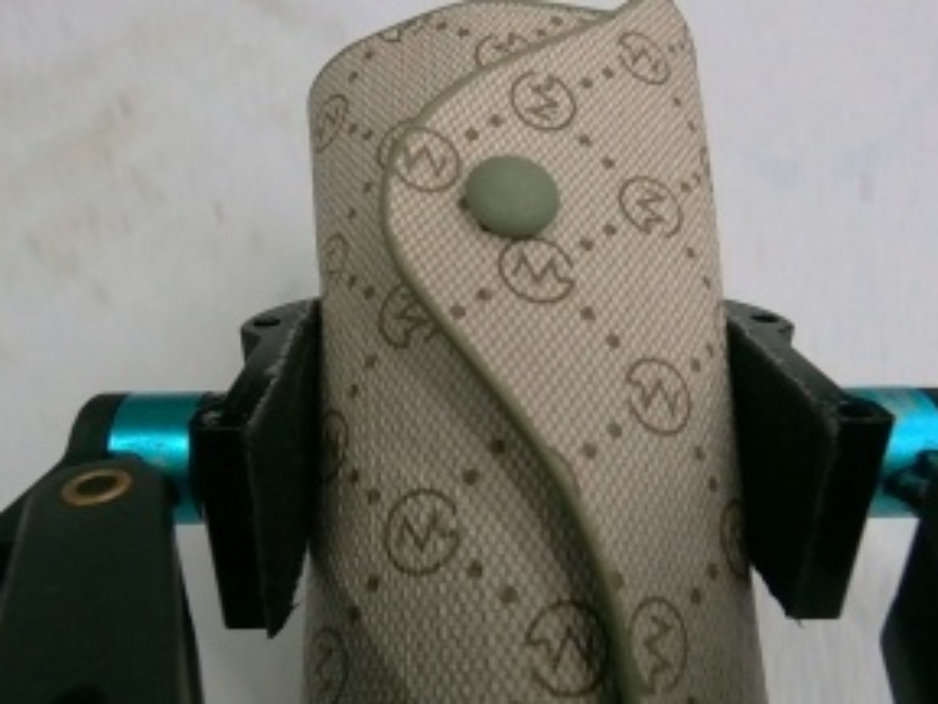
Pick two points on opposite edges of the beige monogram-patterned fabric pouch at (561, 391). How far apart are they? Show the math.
Real span ≈ 5.2 cm
Edge pixels: (327, 391), (727, 391)
Apparent span = 727 - 327 = 400 px
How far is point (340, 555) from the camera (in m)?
0.084
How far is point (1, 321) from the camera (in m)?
0.153
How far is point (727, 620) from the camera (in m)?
0.083
